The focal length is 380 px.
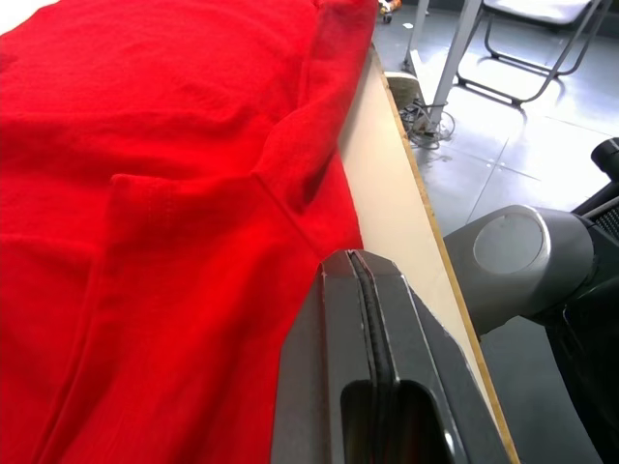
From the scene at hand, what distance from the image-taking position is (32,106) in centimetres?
16.6

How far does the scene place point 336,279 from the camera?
0.247 ft

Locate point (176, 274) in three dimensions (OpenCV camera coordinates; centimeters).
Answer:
(-3.7, 1.2, 10.6)

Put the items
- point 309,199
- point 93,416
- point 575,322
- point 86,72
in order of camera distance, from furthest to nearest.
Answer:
1. point 575,322
2. point 86,72
3. point 309,199
4. point 93,416

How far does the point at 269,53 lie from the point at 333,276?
0.558 ft

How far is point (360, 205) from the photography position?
6.27 inches

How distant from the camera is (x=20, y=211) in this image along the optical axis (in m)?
0.133

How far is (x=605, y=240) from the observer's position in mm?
285

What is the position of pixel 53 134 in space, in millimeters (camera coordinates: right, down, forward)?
(-104, -39, 152)

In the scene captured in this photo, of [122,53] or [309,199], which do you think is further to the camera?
[122,53]

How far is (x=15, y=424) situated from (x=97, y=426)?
0.98 inches

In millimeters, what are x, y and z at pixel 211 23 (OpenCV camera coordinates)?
(-59, -124, 225)

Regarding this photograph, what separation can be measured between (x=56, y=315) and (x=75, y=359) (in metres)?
0.019

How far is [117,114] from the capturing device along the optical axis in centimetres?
16.1

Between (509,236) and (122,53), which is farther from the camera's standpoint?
(509,236)

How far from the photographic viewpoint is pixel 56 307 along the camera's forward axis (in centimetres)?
10.5

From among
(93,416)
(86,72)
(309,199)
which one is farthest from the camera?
(86,72)

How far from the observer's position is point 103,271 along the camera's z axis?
0.340ft

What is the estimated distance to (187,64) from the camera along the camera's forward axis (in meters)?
0.192

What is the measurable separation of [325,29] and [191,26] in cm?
8.1

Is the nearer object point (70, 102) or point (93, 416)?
point (93, 416)

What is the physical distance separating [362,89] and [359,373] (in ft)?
0.560

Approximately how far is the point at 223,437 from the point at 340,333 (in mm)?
43
